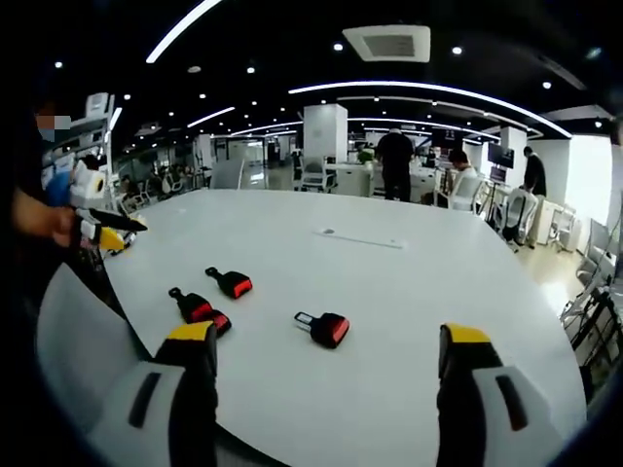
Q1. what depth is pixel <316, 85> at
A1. 363.9 centimetres.

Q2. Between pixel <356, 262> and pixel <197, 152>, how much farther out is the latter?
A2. 485.4 centimetres.

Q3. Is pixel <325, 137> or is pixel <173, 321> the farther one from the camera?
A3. Pixel <325, 137>.

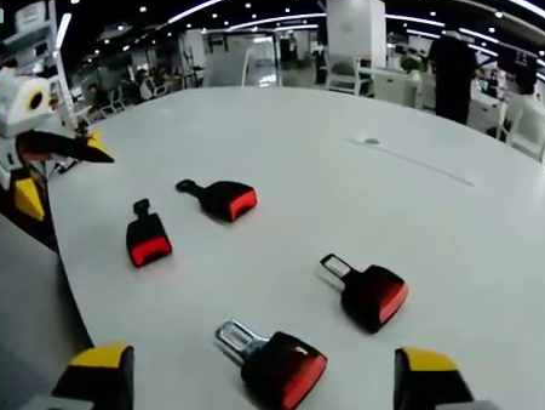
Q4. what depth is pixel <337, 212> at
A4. 33.1 centimetres.

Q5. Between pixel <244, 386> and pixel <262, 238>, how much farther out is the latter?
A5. 14.1 centimetres.

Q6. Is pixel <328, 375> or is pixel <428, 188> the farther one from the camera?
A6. Pixel <428, 188>.

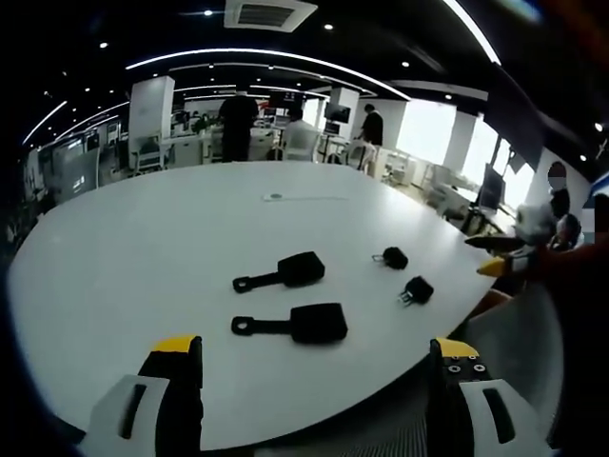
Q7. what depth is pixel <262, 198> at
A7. 61.4 centimetres.

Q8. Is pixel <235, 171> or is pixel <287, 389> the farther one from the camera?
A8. Pixel <235, 171>.

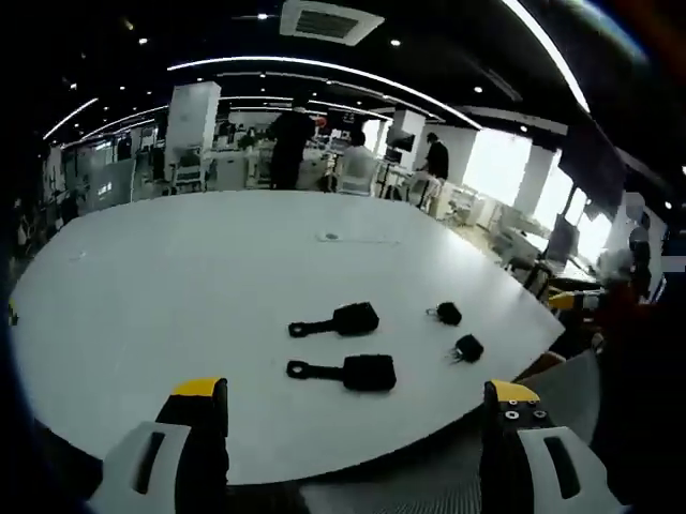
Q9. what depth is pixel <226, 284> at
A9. 38.6 centimetres.

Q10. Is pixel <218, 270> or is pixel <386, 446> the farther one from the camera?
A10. Pixel <218, 270>.

